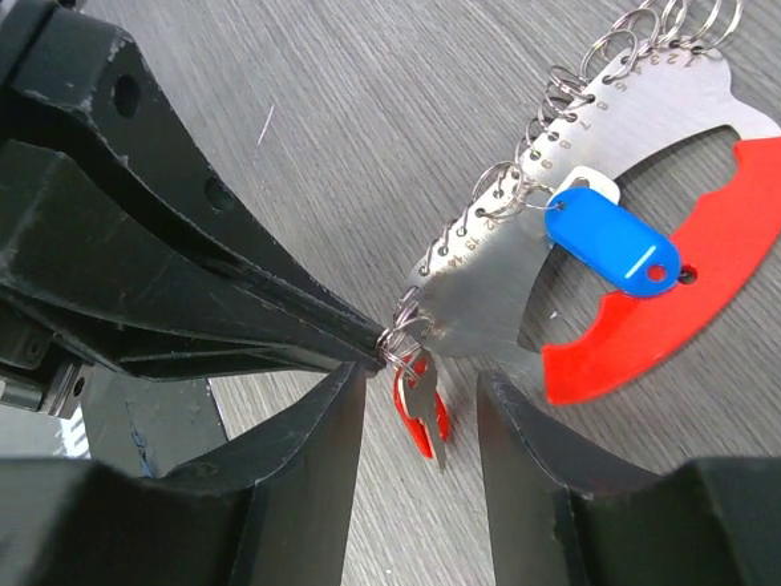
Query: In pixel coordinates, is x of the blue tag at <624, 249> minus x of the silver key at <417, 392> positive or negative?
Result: positive
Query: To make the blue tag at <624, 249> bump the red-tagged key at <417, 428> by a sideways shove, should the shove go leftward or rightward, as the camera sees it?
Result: leftward
